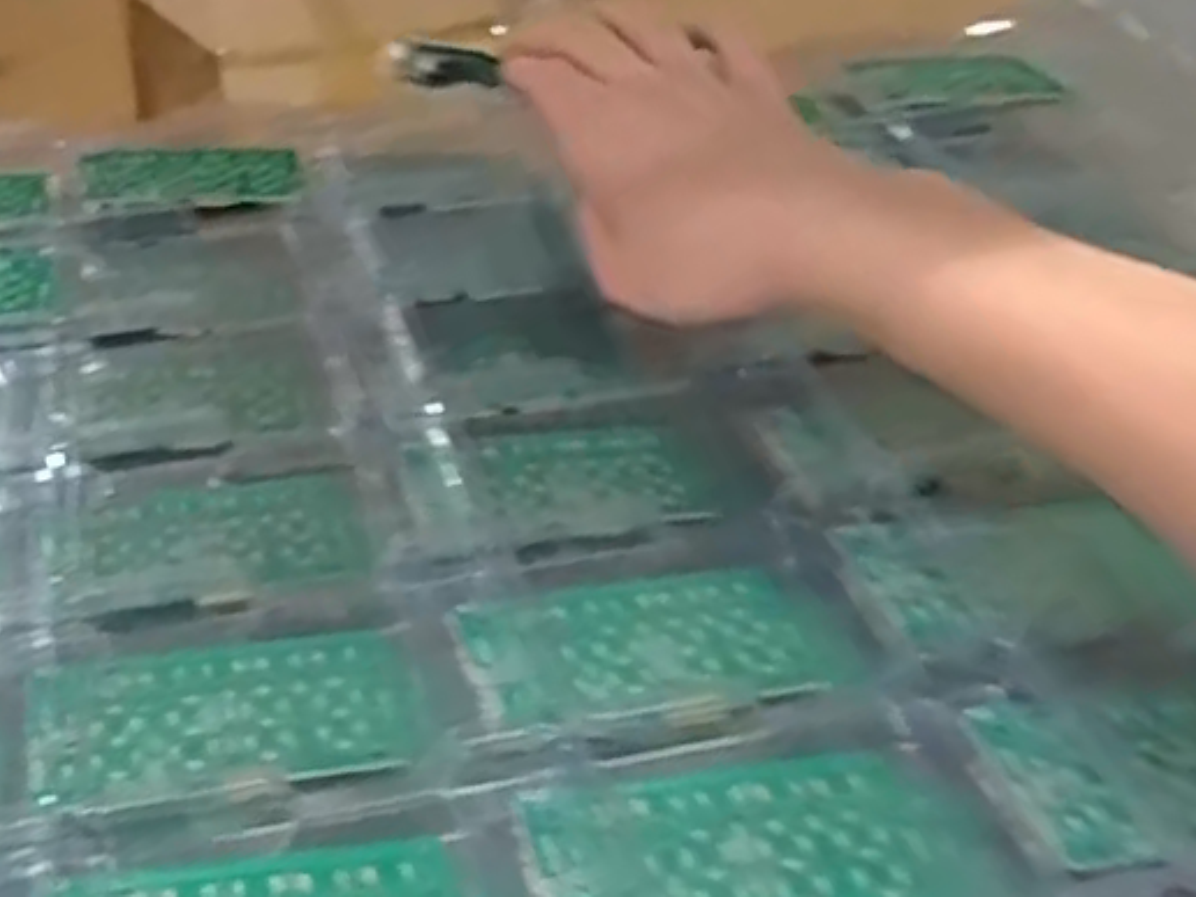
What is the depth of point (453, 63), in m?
0.50
